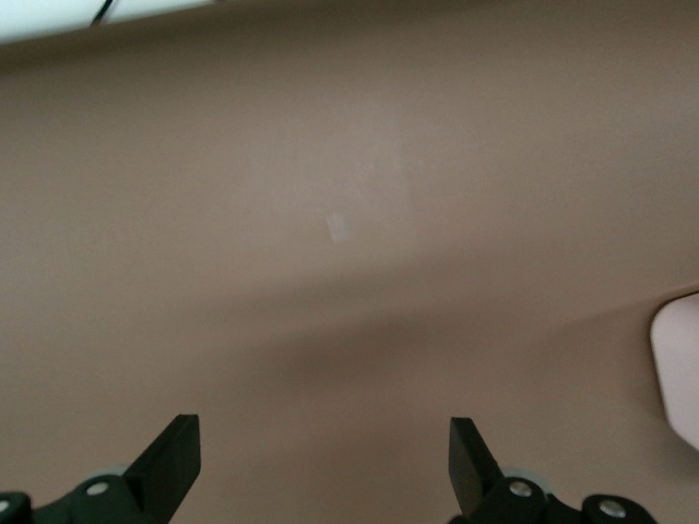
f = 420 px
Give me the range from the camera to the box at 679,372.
17.4 in.
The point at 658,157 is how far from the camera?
17.1 in.
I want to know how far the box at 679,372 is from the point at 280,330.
16.9 in.
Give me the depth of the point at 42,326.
17.9 in.
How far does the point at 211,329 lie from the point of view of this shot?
18.2 in.
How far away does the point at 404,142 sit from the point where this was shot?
17.0 in.
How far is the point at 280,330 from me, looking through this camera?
18.4 in.
